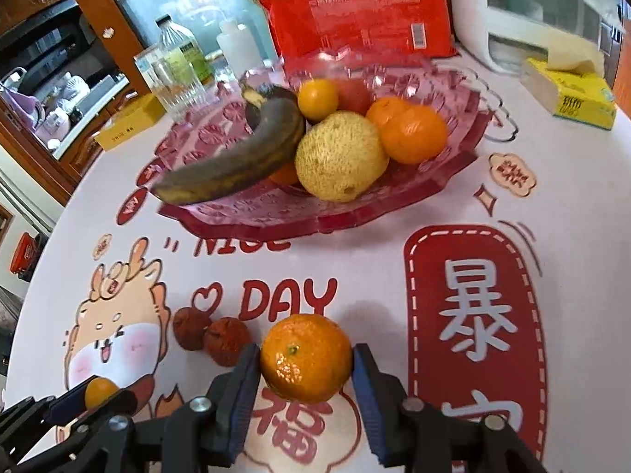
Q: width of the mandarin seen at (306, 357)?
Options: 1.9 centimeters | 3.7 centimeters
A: 3.7 centimeters
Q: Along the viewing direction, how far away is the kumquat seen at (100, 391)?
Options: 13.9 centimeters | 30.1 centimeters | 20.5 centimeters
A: 13.9 centimeters
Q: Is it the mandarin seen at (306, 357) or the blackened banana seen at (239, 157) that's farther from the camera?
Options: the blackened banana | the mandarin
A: the blackened banana
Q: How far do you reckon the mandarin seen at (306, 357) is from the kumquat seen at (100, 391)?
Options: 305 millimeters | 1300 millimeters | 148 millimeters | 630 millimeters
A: 148 millimeters
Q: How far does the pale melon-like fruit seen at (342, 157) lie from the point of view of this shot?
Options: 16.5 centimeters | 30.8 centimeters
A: 16.5 centimeters
